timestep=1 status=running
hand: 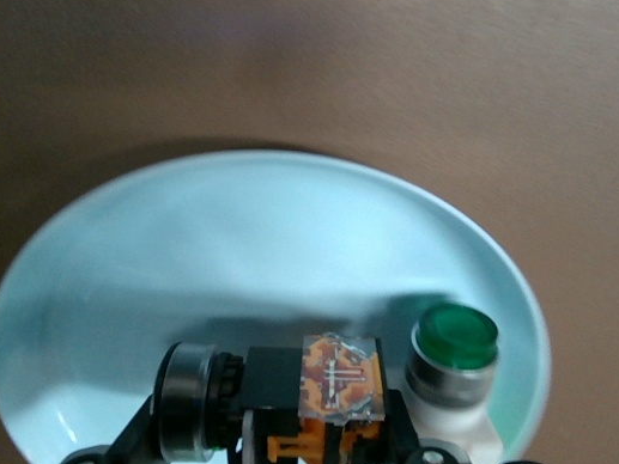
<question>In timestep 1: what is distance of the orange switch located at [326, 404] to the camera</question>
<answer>12.7 centimetres</answer>
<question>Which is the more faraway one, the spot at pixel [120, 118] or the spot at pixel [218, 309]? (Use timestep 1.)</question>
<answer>the spot at pixel [218, 309]</answer>
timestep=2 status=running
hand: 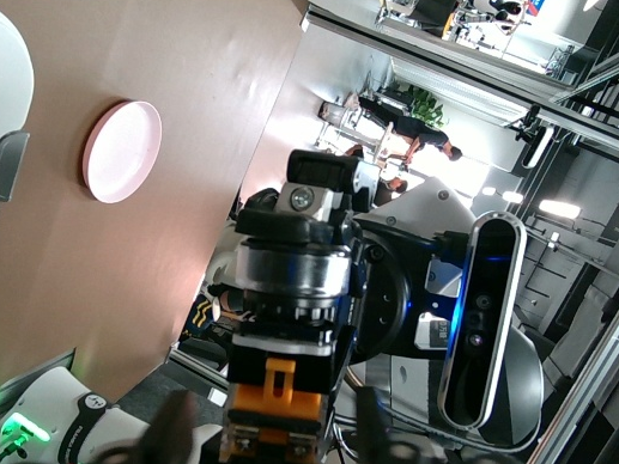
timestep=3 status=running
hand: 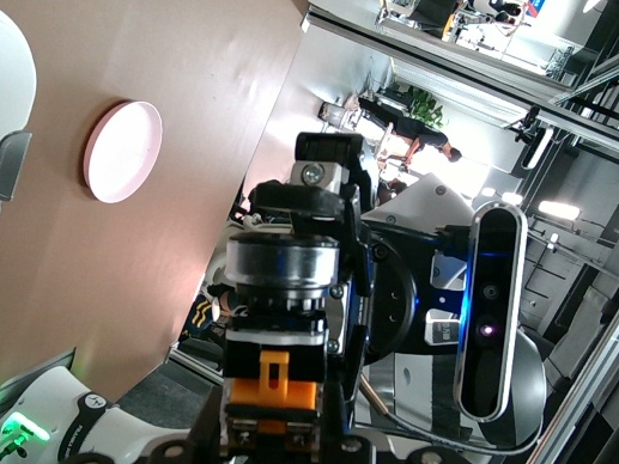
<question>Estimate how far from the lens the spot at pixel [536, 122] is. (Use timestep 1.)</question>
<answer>13.4 centimetres</answer>
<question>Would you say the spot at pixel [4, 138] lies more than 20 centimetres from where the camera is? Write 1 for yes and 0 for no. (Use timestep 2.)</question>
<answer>1</answer>
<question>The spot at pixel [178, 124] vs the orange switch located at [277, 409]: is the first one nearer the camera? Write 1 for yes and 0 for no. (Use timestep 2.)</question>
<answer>0</answer>
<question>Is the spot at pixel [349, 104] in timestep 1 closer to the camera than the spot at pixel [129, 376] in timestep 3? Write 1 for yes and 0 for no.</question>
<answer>1</answer>
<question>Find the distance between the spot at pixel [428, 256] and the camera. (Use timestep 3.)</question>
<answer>27.0 centimetres</answer>
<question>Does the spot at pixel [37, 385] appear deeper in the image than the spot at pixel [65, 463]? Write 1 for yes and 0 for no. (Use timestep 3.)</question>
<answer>1</answer>
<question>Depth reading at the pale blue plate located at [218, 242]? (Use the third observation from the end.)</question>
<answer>14.6 centimetres</answer>
